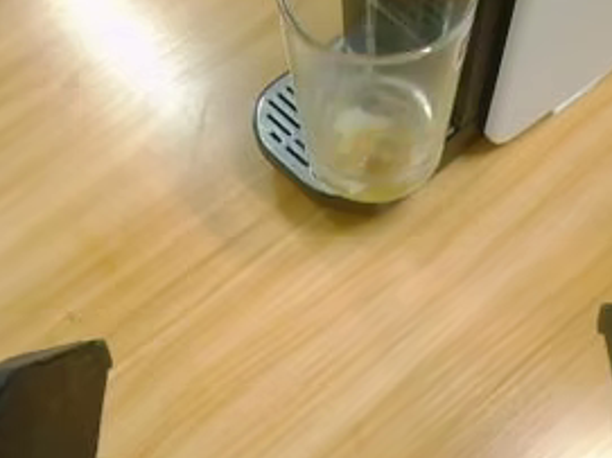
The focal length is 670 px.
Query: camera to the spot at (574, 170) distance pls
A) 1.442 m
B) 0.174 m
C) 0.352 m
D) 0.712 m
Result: C)
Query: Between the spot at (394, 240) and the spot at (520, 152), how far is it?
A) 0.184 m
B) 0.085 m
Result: B)
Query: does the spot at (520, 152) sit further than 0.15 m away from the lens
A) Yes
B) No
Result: A)
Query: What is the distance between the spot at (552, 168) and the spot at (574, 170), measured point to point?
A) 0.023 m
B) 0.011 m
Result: B)
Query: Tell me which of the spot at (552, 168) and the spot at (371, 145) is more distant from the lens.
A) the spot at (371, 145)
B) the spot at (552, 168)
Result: B)
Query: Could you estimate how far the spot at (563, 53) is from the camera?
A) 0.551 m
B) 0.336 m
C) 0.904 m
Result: B)
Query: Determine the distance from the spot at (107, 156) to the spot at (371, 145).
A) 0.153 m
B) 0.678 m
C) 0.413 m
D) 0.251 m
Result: A)
